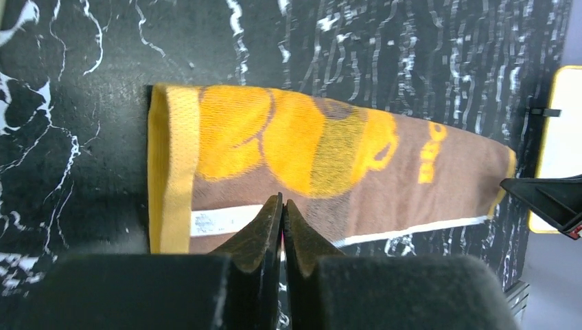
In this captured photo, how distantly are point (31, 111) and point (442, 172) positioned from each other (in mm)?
377

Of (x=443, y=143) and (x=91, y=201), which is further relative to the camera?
(x=443, y=143)

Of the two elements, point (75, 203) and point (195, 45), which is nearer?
point (75, 203)

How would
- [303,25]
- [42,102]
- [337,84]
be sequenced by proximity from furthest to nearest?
[337,84] > [303,25] > [42,102]

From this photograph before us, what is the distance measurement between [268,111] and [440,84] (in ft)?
0.801

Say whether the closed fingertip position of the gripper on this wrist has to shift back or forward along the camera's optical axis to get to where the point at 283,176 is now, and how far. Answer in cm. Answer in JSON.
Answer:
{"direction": "forward", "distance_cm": 6.6}

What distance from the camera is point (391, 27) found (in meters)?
0.272

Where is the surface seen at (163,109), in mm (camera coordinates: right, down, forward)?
(-62, -29, 150)

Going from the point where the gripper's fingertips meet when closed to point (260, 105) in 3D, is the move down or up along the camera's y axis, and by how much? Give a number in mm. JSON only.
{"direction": "up", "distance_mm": 58}

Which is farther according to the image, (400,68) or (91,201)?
(400,68)

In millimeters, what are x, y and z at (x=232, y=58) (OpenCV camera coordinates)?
(-34, -69, 187)

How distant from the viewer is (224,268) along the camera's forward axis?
0.132ft

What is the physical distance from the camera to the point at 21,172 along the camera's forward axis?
0.444ft

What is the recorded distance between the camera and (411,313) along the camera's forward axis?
0.099ft

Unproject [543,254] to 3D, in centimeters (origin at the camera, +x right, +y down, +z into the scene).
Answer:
(59.2, 19.9, 67.2)

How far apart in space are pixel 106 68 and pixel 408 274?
16.8 cm

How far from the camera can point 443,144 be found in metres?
0.337

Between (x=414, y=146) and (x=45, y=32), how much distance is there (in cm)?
30.1

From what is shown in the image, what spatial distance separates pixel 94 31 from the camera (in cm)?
14.3

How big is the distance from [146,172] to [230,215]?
5.7cm

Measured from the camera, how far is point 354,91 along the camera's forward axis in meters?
0.256

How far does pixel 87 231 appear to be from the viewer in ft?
0.507

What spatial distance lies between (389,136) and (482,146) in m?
0.216

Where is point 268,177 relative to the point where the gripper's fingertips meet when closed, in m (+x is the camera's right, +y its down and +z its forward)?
(-0.010, -0.012, 0.058)

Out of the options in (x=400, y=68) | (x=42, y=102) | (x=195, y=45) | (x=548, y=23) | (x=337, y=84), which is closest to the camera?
(x=42, y=102)

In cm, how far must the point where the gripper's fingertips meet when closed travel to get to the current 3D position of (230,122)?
6.1

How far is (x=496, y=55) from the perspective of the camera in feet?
1.356
